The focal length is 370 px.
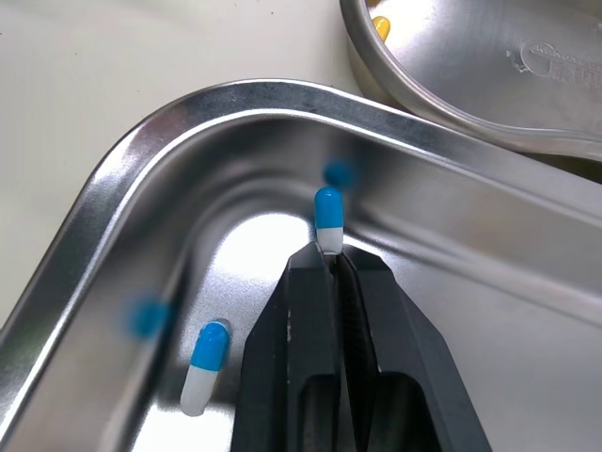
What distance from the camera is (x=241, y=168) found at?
0.100m

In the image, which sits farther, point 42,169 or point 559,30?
point 559,30

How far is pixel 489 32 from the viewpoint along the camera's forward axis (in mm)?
144

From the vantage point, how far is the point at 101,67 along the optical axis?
12.2 cm

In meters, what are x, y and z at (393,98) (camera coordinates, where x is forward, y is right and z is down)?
(0.100, 0.025, -0.036)

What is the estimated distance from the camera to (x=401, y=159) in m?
0.091

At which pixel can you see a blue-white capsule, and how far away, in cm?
[325, 212], 10.1 cm

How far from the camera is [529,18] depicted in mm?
146

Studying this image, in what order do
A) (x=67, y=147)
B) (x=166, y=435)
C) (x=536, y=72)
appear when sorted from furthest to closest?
1. (x=536, y=72)
2. (x=67, y=147)
3. (x=166, y=435)

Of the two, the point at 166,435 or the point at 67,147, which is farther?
the point at 67,147

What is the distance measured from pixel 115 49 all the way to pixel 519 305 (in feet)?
0.514

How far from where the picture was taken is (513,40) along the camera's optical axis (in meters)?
0.145

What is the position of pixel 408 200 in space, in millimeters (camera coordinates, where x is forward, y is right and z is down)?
(99, 29, -8)

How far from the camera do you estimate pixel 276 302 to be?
77 millimetres

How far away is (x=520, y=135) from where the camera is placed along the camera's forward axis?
0.093 metres

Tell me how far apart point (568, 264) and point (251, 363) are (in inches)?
3.63

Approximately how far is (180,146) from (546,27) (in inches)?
6.12

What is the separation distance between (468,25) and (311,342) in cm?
14.4
